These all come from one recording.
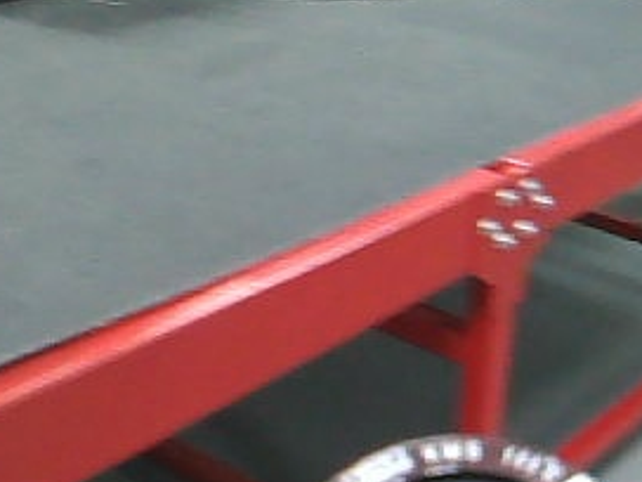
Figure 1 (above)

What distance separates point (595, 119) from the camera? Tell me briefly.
Its depth is about 138 centimeters.
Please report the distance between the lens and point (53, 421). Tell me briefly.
Maybe 82 centimeters.
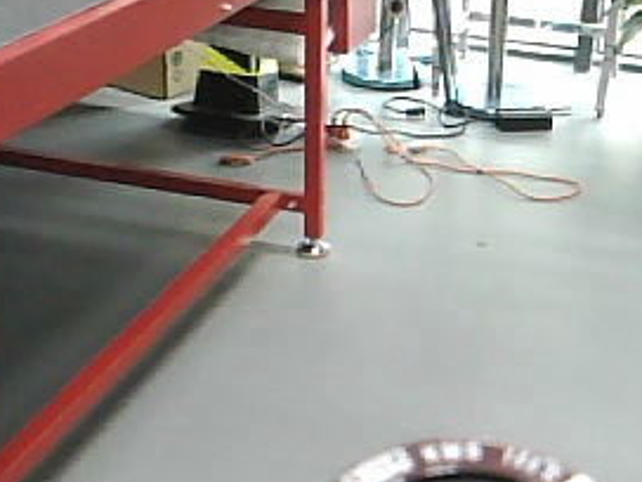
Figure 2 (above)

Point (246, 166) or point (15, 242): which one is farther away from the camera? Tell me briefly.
Point (246, 166) is further.
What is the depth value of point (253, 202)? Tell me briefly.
Around 268 centimeters.
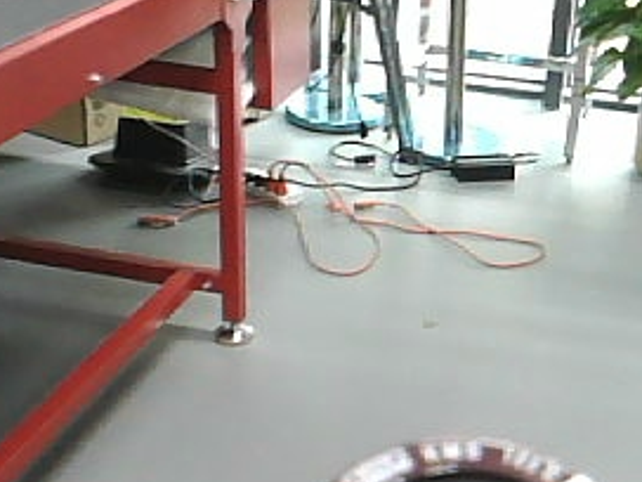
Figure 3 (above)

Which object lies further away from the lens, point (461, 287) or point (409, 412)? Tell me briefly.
Looks like point (461, 287).
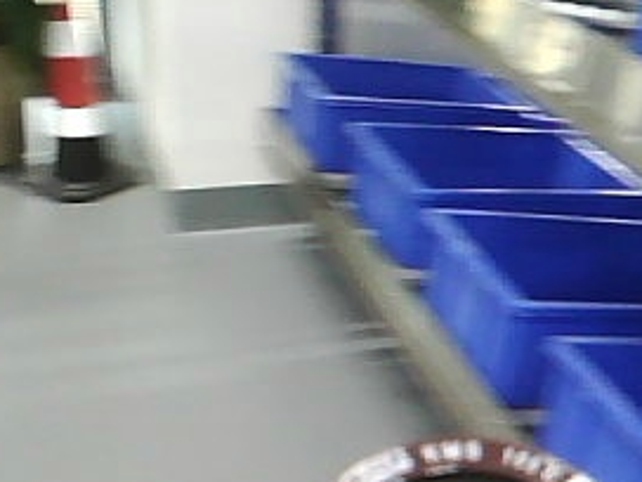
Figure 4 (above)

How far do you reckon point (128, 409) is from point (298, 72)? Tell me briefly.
I'd say 77 centimeters.
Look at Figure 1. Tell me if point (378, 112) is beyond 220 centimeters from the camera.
no
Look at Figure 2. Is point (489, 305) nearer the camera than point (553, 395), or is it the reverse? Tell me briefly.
Point (553, 395) is closer to the camera.
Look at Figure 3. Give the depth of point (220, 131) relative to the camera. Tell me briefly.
Its depth is about 216 centimeters.
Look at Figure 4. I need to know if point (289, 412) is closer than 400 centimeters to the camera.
yes
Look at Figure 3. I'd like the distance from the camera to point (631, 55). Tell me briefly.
Around 304 centimeters.
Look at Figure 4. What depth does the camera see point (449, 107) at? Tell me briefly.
Close to 231 centimeters.
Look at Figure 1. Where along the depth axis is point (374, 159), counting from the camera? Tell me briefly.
About 122 centimeters.
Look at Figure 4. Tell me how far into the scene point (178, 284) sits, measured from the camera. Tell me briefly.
The camera is 260 centimeters from point (178, 284).
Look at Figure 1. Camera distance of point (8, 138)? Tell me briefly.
About 124 centimeters.
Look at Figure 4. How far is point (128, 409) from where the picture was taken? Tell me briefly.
Looks like 214 centimeters.
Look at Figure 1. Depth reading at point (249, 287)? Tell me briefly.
It's roughly 95 centimeters from the lens.
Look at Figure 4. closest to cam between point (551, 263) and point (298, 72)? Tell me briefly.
Point (551, 263) is nearer.
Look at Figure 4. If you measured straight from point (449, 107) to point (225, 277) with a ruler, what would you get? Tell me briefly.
Around 66 centimeters.
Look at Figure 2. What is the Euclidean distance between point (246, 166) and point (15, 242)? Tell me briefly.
68 centimeters or so.
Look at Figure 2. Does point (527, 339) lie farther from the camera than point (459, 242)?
no
